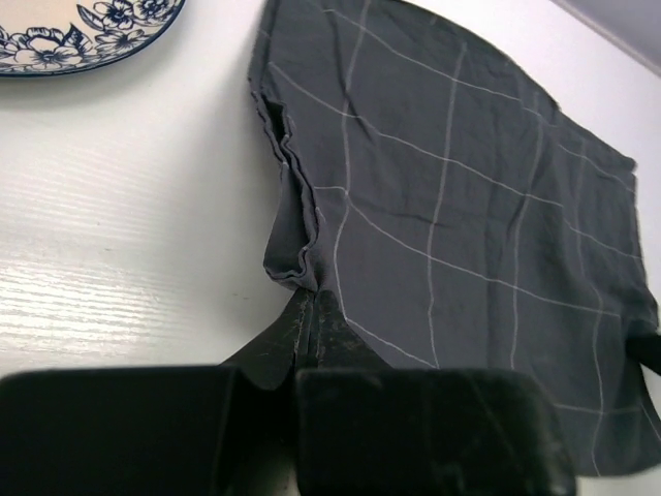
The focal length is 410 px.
Point (124, 111) and point (619, 236): how much farther off is the second one?
That's about 8.1 inches.

In this picture, how far from the camera is point (18, 273)?
7.7 inches, roughly.

How far into the scene is point (363, 262), counting from the camera?
The depth is 11.0 inches.

Given point (155, 172) and point (547, 322), return the one farther from the camera.
Probably point (547, 322).

Distance between point (18, 273) and point (547, 322) please
About 15.1 inches apart.

What depth does the camera see point (553, 151) at?
Approximately 16.4 inches.

